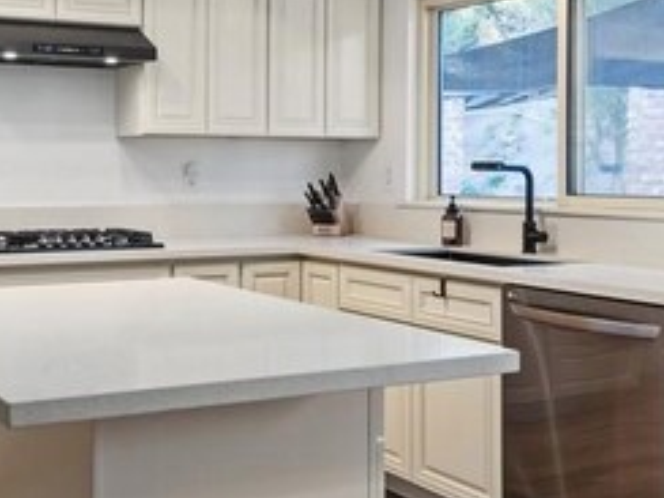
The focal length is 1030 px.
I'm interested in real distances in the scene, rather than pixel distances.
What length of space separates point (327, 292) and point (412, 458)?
77 cm

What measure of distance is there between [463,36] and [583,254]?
1.25 metres

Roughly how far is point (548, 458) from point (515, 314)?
0.44m

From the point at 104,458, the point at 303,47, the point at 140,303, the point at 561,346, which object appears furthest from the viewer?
the point at 303,47

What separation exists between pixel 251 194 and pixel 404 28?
107 cm

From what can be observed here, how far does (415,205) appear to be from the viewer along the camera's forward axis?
4742 millimetres

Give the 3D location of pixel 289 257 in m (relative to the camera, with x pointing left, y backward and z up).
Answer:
(0.18, -4.33, -0.03)

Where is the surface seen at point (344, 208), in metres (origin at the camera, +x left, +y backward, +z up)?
(-0.05, -5.18, 0.21)

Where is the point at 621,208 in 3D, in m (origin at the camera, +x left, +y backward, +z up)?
(-1.02, -3.84, 0.15)

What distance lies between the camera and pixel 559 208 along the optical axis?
4071 millimetres

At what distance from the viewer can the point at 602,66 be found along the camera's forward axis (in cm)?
395

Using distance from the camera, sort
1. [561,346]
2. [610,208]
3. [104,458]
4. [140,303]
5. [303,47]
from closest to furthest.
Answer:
[104,458] → [140,303] → [561,346] → [610,208] → [303,47]

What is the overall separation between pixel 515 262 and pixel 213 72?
61.0 inches

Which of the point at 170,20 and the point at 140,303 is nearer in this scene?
the point at 140,303

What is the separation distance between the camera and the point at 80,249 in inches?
156

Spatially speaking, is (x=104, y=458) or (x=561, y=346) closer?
(x=104, y=458)

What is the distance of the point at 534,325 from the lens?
3.25 metres

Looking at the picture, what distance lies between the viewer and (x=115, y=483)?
1.71 meters

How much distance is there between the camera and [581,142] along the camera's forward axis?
4.04m

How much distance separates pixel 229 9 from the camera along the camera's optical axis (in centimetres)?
449

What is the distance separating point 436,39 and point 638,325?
2.21 meters

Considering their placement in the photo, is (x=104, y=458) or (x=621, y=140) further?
(x=621, y=140)

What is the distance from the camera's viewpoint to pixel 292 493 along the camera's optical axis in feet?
6.25
